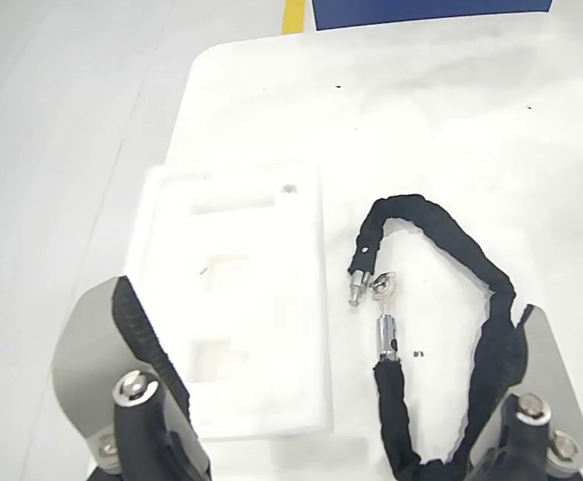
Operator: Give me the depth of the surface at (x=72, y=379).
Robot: ~8.3cm.
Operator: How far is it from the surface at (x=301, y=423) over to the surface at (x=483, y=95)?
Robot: ~46.4cm.
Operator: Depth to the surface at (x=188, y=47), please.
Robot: ~183.3cm.
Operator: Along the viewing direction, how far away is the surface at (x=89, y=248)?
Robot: ~130.4cm.
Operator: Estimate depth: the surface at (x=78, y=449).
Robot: ~93.6cm.
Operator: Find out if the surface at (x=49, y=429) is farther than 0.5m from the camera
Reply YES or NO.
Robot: YES.
